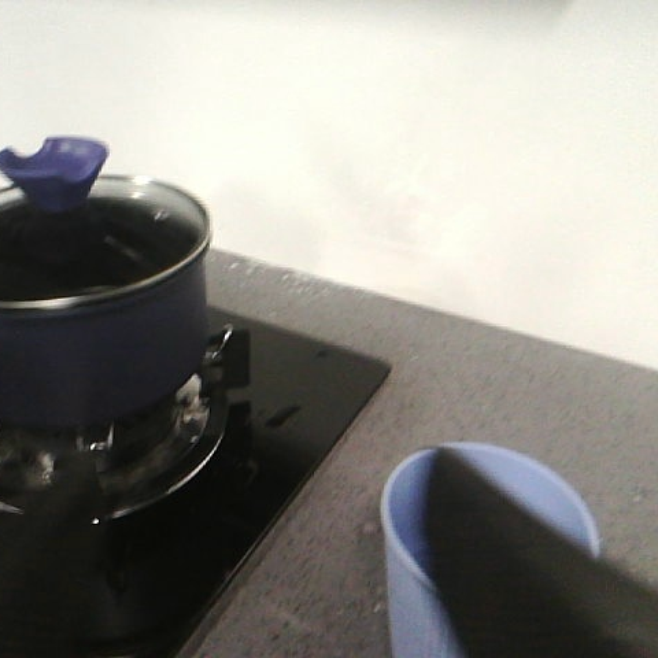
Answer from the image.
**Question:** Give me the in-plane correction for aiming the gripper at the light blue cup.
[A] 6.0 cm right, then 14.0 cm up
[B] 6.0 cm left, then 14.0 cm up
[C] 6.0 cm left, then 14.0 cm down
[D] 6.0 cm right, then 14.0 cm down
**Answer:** D

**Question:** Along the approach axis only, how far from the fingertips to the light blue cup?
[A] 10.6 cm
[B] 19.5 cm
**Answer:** A

